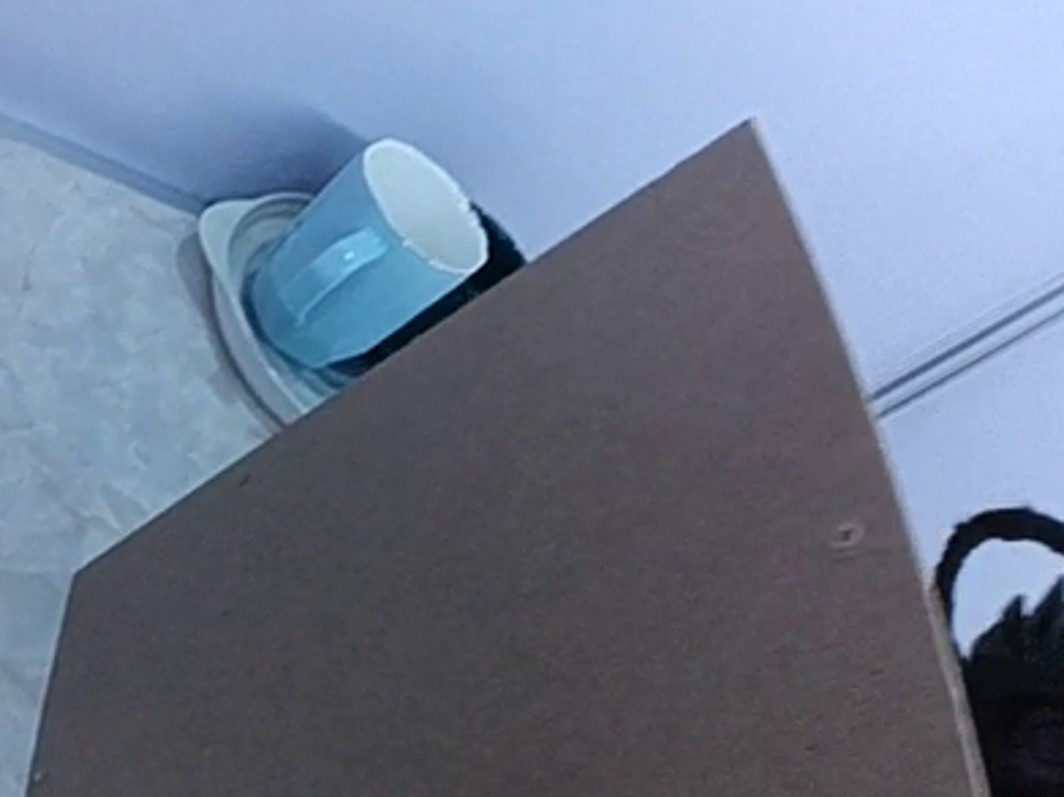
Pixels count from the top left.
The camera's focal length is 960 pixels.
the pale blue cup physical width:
0.08 m
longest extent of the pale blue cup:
0.13 m
